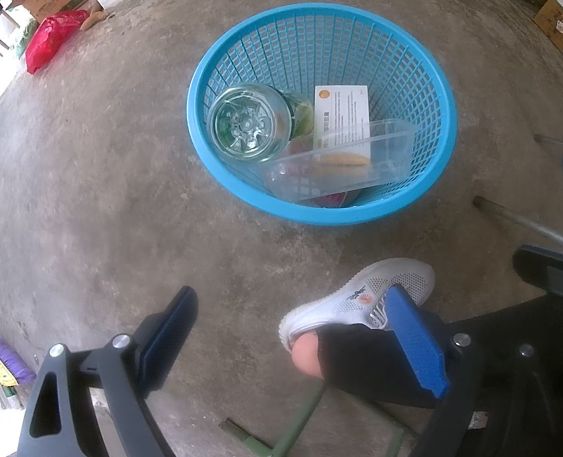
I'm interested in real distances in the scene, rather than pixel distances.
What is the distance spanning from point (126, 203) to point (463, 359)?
1.651 ft

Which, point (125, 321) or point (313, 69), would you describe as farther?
point (125, 321)

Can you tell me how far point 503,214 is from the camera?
0.31 metres

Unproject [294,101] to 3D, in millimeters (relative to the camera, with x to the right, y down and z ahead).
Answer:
(13, -137, 256)

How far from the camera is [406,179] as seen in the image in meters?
0.21

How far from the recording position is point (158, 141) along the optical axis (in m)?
0.42

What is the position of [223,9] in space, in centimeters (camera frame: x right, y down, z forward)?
(-15.1, -53.7, 45.6)

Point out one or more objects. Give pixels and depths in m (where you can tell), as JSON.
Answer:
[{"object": "white printed carton", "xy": [343, 111], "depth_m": 0.288}, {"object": "clear plastic tray", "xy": [333, 172]}, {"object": "blue mesh basket", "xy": [321, 12]}, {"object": "clear green-labelled bottle", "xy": [249, 123]}]

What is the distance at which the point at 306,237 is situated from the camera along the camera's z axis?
38.9cm

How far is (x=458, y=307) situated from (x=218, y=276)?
0.41 meters

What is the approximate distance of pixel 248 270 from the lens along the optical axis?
0.39 meters

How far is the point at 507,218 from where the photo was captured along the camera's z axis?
11.87 inches

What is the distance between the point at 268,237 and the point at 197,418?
361 millimetres

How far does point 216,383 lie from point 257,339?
114 millimetres

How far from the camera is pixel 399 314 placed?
9.2 centimetres

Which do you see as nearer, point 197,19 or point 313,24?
point 313,24

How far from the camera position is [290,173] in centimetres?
21.7

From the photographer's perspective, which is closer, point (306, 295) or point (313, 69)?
point (313, 69)
